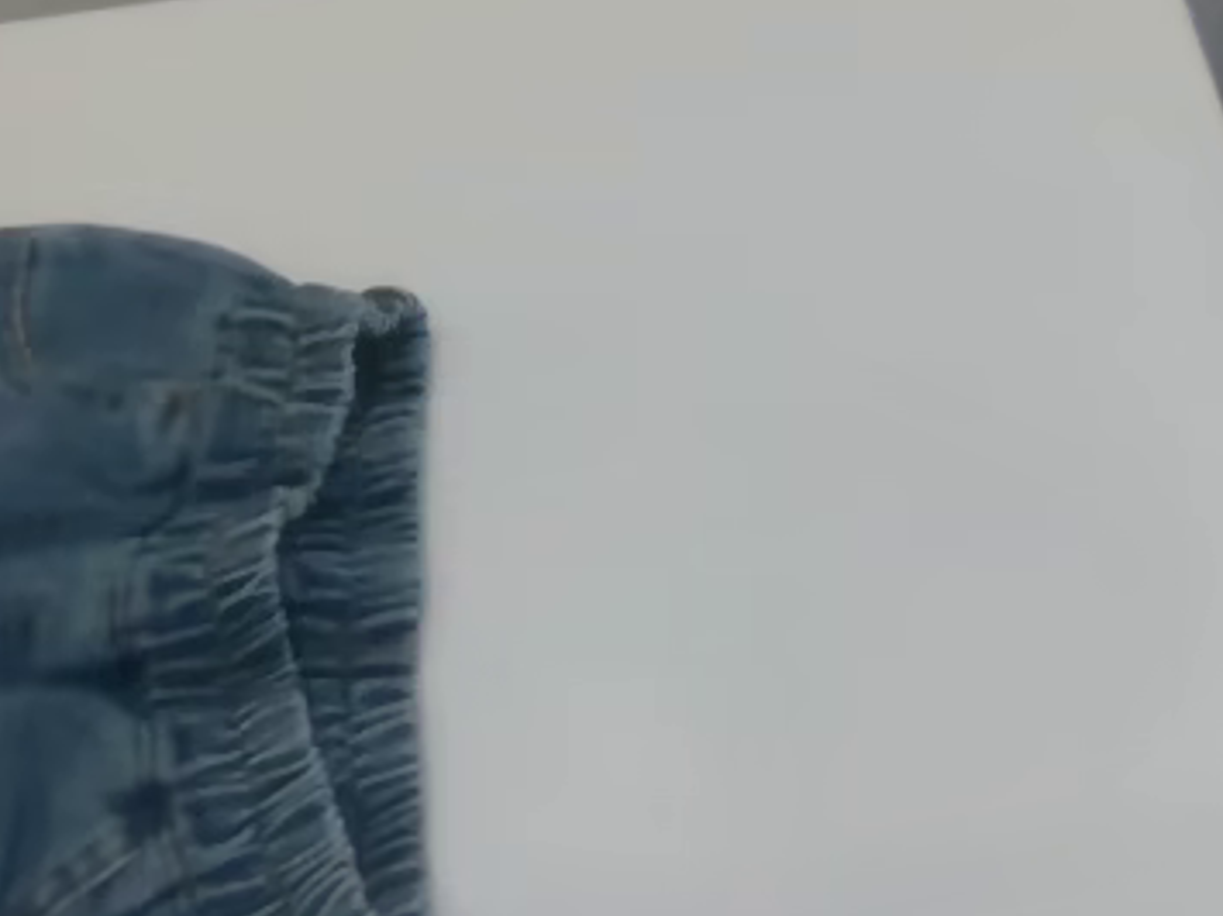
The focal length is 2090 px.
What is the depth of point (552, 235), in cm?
61.5
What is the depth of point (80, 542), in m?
0.562
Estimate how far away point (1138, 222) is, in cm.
59.2
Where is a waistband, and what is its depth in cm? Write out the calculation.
Pixel: (311, 683)
Edge pixels: (132, 643), (415, 643)
Span in pixels = 415 - 132 = 283 px
Physical span ~ 7.2 cm
Depth = focal length * physical span / span in pixels = 2090 * 7.2 / 283 = 53.2 cm
